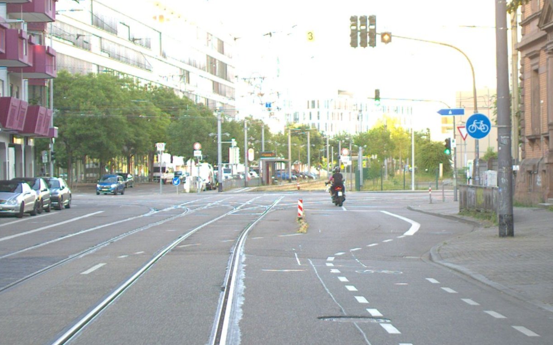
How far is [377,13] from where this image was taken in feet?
171

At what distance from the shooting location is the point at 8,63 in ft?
223

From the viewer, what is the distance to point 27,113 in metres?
65.0

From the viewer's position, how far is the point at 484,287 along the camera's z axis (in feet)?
72.9

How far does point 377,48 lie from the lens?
52.1 metres

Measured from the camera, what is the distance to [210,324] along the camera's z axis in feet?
51.2

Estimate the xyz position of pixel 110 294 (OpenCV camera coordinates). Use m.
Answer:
(-2.10, 1.54, 19.73)

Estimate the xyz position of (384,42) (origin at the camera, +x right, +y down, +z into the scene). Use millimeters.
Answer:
(3592, -4324, 52071)

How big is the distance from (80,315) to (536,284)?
827 cm

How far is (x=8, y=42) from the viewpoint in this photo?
5829cm

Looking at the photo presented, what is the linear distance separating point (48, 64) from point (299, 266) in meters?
47.5

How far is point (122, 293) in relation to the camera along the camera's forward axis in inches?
780

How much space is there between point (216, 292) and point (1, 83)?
4945cm

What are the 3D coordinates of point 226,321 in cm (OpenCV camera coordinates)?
(-51, 152, 1609)

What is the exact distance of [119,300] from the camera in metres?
18.9
